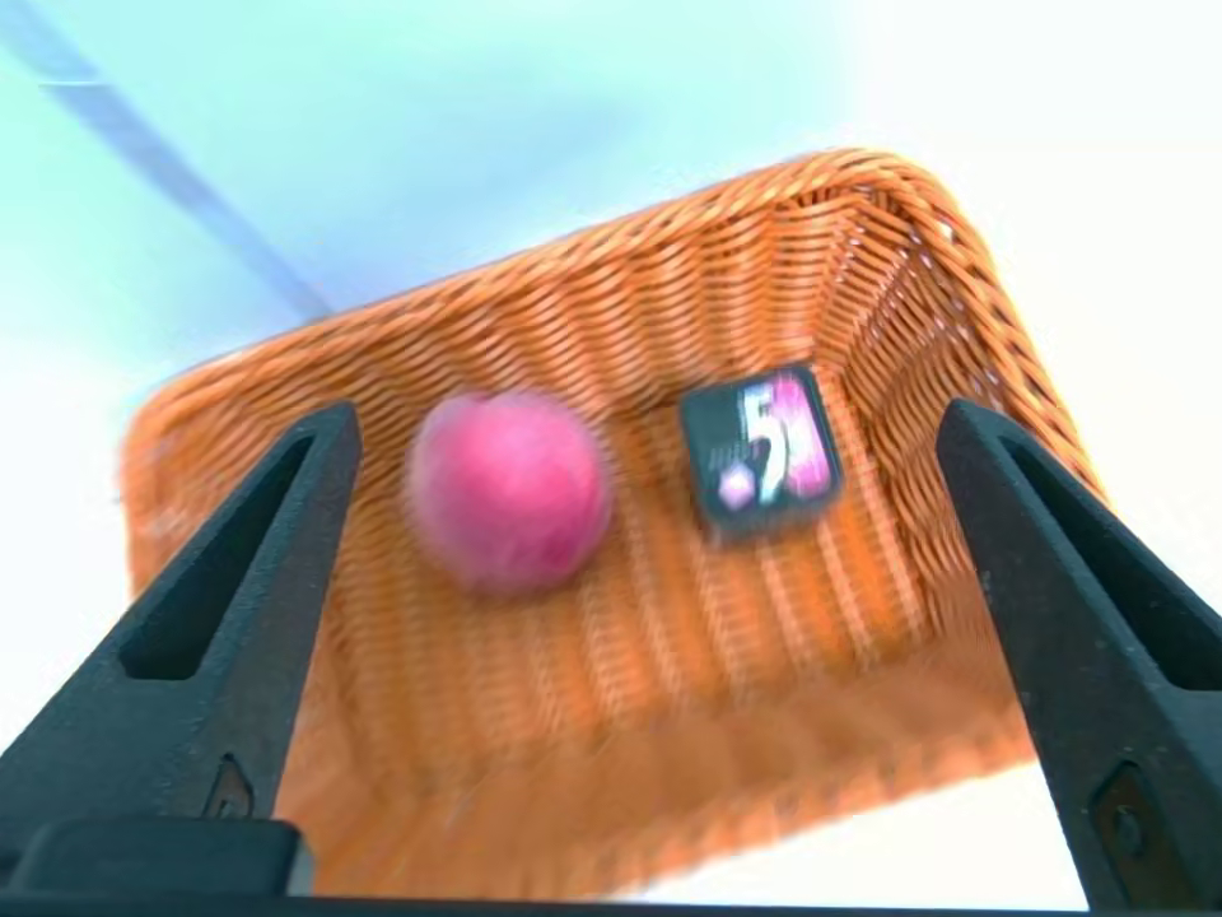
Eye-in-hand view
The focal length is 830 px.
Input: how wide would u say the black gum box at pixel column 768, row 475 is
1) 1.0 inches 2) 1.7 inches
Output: 2
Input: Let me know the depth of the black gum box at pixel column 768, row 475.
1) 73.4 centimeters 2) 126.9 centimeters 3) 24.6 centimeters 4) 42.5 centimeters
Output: 3
